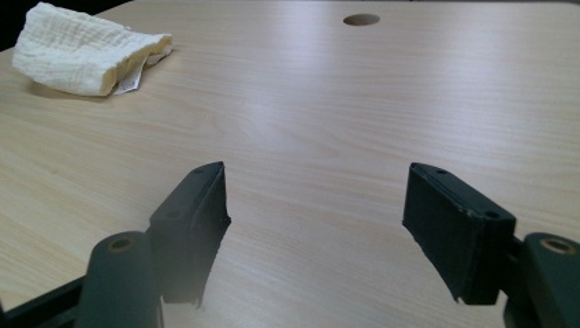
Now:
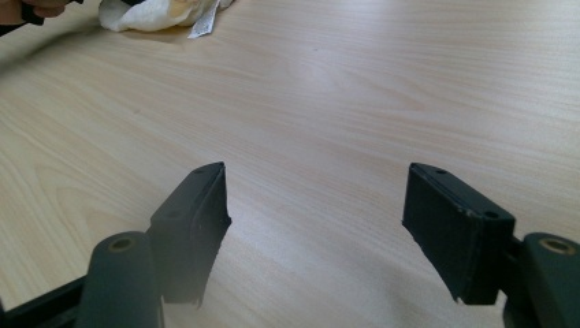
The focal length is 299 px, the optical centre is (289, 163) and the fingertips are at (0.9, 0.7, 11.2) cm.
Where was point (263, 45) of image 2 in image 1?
[192, 100]
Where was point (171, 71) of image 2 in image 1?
[96, 129]
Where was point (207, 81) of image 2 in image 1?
[134, 137]
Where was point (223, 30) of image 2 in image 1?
[153, 86]
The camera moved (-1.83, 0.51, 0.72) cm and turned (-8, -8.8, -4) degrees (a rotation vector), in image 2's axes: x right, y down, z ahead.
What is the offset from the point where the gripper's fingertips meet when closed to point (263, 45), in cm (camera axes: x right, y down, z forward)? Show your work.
Match in image 1: (192, 100)
Lens distortion: small
With the camera's turn undone = (192, 100) rotated by (8, 8.8, 4) degrees = (244, 53)
Parallax in x = 244 - 263 = -19 px
Pixels from centre = 244 - 289 = -45 px
Depth = (focal length * move right - pixels from centre * move ahead) / parallax = (299 * (-1.83) - (-45) * 0.72) / (-19) = (-547.17 - (-32.4)) / (-19) = -514.77 / (-19) = 27.1 cm
Right of the camera = (x - centre x) * depth / focal length = (263 - 289) * 27.1 / 299 = -2.4 cm
Down from the camera = (y - centre y) * depth / focal length = (45 - 163) * 27.1 / 299 = -10.7 cm
From the fingertips = (right, down, depth) - fingertips = (-2.4, -10.7, 27.1) - (0.9, 0.7, 11.2) = (-3.3, -11.4, 15.9) cm
Would closing now pinch that exact spot? no
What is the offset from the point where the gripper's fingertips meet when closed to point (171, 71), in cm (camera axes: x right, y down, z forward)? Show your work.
Match in image 1: (96, 129)
Lens distortion: small
With the camera's turn undone = (96, 129) rotated by (8, 8.8, 4) degrees = (155, 79)
Parallax in x = 155 - 171 = -16 px
Pixels from centre = 155 - 289 = -134 px
Depth = (focal length * move right - pixels from centre * move ahead) / parallax = (299 * (-1.83) - (-134) * 0.72) / (-16) = (-547.17 - (-96.48)) / (-16) = -450.69 / (-16) = 28.2 cm
Right of the camera = (x - centre x) * depth / focal length = (171 - 289) * 28.2 / 299 = -11.1 cm
Down from the camera = (y - centre y) * depth / focal length = (71 - 163) * 28.2 / 299 = -8.7 cm
From the fingertips = (right, down, depth) - fingertips = (-11.1, -8.7, 28.2) - (0.9, 0.7, 11.2) = (-12.0, -9.4, 17.0) cm
Would closing now pinch that exact spot? no
